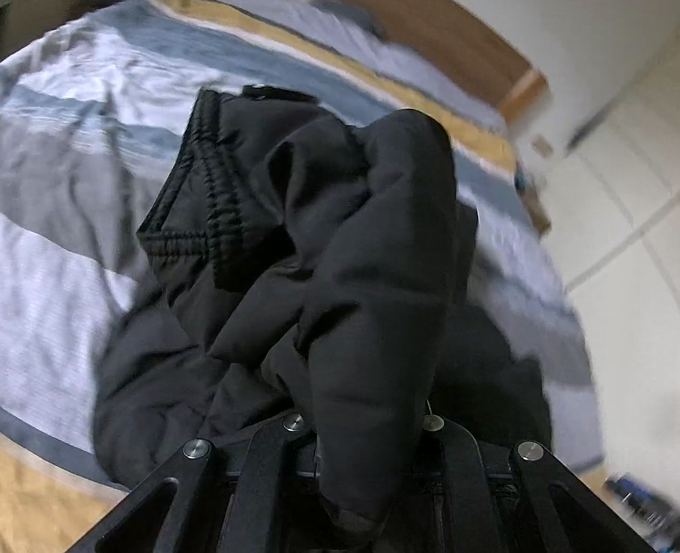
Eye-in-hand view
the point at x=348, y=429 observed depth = 7.0 cm
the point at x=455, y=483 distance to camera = 5.9 cm
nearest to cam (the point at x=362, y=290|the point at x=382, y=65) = the point at x=362, y=290
